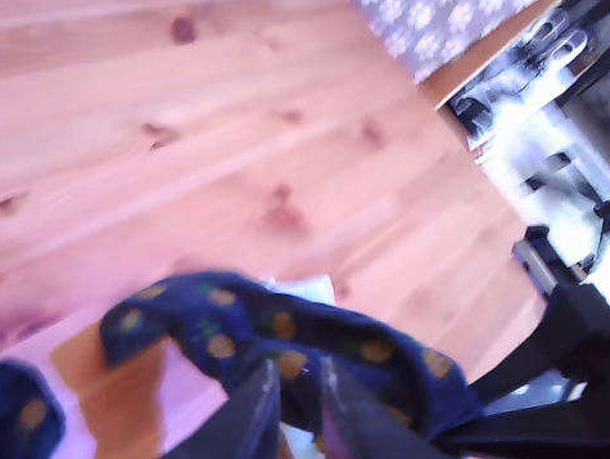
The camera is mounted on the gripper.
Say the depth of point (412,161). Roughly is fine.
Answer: Approx. 69 centimeters
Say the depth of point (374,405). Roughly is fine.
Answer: Approx. 11 centimeters
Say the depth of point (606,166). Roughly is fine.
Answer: Approx. 271 centimeters
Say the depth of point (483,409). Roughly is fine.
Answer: Approx. 25 centimeters
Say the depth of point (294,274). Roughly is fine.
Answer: Approx. 50 centimeters
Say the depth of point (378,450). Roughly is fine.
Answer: Approx. 9 centimeters
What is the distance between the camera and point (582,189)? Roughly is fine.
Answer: Approx. 242 centimeters
